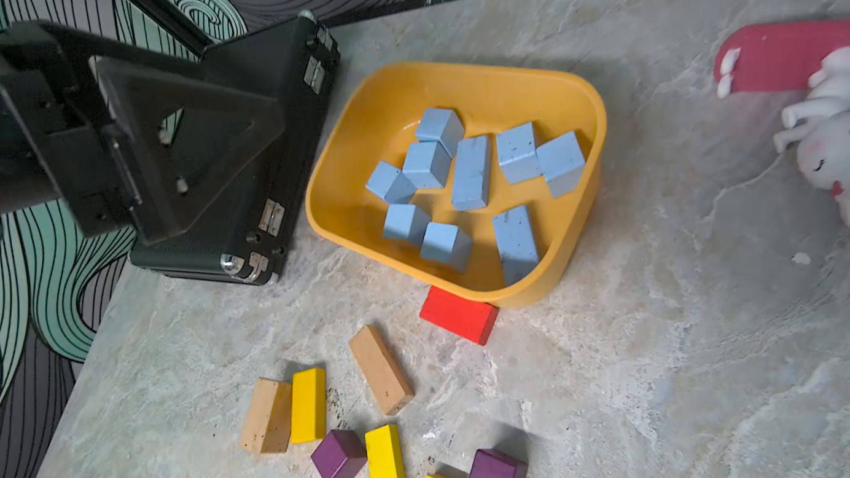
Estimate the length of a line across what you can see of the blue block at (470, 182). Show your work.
Real size ≈ 6.5 cm
Edge pixels: (468, 210), (475, 137)
Size in the image = √((475 - 468)² + (210 - 137)²) = 73 px
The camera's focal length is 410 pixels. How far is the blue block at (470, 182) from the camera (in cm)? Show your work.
Depth = focal length · real size / size in the image = 410 · 6.5 / 73 = 36.5 cm
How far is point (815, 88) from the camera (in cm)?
25.0
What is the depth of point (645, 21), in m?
0.352
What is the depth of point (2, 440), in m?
0.580
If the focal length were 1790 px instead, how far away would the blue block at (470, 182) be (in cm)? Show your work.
Depth = focal length · real size / size in the image = 1790 · 6.5 / 73 = 159.4 cm
